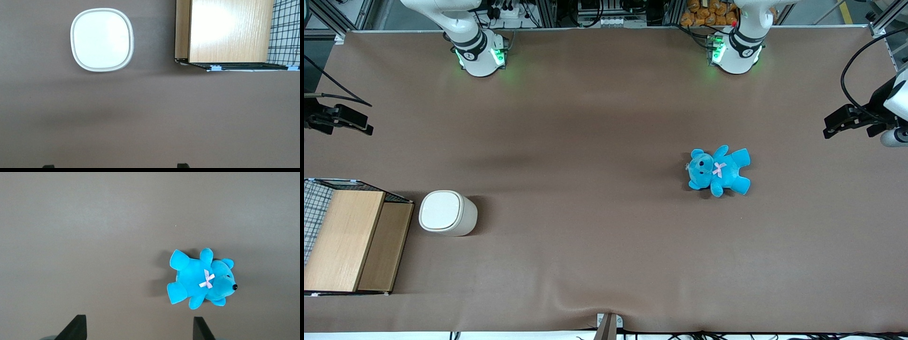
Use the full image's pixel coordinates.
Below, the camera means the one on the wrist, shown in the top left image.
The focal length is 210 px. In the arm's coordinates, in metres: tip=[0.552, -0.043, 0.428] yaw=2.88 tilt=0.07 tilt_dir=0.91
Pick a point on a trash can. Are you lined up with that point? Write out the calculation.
Trash can: at (103, 39)
Where the gripper would land: (132, 80)
Offset right in the picture ≈ -0.057 m
Offset up in the picture ≈ 0.106 m
Picture right, in the arm's axes = (cos(yaw), sin(yaw)) = (cos(2.88), sin(2.88)) = (-0.966, 0.259)
Picture up, in the arm's axes = (-sin(yaw), cos(yaw)) = (-0.259, -0.966)
Move = offset right × picture right + offset up × picture up = -0.057 × (-0.966, 0.259) + 0.106 × (-0.259, -0.966) = (0.028, -0.117) m
Goal = tip + move = (0.552, -0.043) + (0.028, -0.117) = (0.580, -0.160) m
Distance to move = √(0.028² + (-0.117)²) = 0.120 m
Lined up (within 0.02 m)? 0.120 ≥ 0.02, so no
